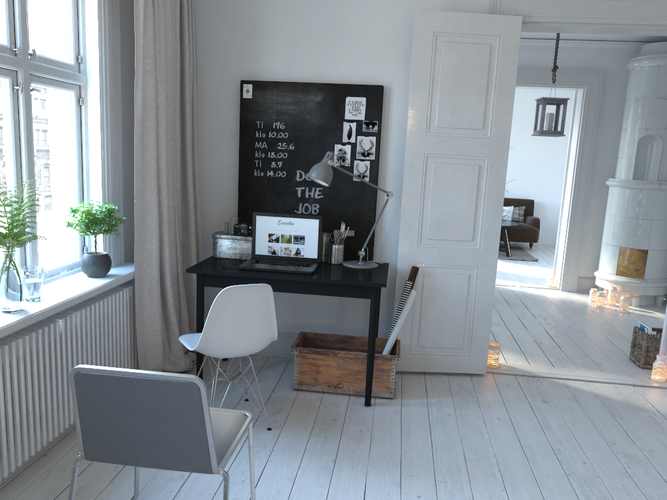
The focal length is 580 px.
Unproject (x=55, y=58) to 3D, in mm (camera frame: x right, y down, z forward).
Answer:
(-1396, -1014, 2903)

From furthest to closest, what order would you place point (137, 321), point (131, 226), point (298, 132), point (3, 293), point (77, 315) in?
point (298, 132) > point (131, 226) > point (137, 321) > point (77, 315) > point (3, 293)

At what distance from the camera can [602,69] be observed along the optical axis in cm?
640

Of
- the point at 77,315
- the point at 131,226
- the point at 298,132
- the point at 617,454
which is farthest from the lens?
the point at 298,132

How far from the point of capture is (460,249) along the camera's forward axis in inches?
150

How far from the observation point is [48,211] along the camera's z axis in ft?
9.61

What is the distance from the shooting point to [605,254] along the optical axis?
639 cm

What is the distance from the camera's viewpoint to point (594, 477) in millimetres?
2755

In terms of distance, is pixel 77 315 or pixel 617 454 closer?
pixel 77 315

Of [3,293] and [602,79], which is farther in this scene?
[602,79]

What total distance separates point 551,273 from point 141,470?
6.63 meters

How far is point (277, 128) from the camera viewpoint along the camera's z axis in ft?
12.7

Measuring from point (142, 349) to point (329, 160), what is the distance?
1573mm

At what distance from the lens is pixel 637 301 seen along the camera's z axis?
619 centimetres

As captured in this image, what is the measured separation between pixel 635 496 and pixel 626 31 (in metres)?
2.78

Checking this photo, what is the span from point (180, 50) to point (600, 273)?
16.6 feet

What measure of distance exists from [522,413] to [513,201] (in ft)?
24.7

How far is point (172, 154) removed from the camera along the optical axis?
3.47 m

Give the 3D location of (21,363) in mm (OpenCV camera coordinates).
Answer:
(-1283, 423, 2372)

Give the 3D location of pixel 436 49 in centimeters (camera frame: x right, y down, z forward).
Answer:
(64, -131, 357)

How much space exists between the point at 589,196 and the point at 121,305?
5464mm

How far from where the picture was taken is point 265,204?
3958 millimetres

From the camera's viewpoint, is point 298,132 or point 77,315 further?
point 298,132
